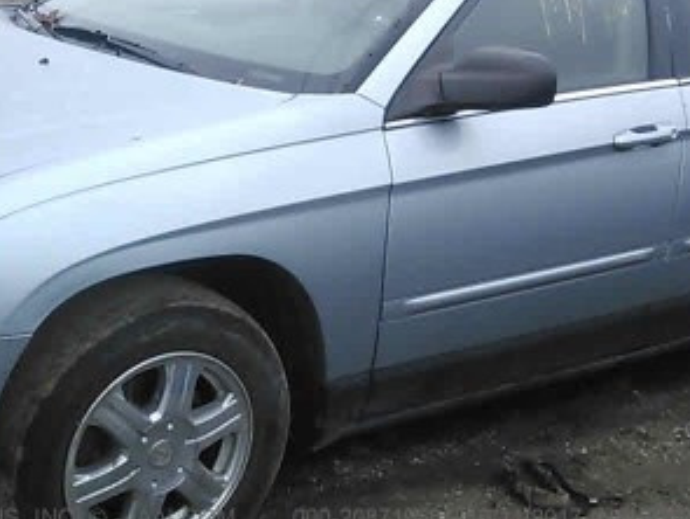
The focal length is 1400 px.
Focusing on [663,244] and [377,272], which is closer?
[377,272]

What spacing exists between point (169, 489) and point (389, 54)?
1.25m

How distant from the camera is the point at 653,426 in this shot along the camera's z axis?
186 inches

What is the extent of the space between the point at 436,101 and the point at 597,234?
75cm

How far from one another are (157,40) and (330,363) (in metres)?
1.06

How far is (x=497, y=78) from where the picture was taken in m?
3.54

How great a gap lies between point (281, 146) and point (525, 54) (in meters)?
0.70

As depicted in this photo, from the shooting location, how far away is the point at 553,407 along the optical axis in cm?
476

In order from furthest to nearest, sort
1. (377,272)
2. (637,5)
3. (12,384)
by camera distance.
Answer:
1. (637,5)
2. (377,272)
3. (12,384)

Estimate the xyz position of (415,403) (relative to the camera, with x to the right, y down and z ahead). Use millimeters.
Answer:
(192, 396, 3871)

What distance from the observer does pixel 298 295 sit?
11.3 ft

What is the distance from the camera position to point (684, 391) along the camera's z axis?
5049mm

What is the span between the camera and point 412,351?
12.3 ft

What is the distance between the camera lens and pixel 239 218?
3.26m

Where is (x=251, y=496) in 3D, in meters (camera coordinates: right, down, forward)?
(-0.24, 0.59, 3.50)

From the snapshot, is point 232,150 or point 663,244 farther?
point 663,244

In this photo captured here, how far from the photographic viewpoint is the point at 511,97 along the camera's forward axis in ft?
11.7

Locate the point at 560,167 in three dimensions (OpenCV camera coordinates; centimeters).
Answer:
(60, -26, 394)

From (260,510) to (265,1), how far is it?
1.44 meters

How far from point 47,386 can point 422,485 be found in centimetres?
145

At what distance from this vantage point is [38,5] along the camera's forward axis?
4.47 m

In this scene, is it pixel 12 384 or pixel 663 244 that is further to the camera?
pixel 663 244

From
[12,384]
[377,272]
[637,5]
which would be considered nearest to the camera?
[12,384]
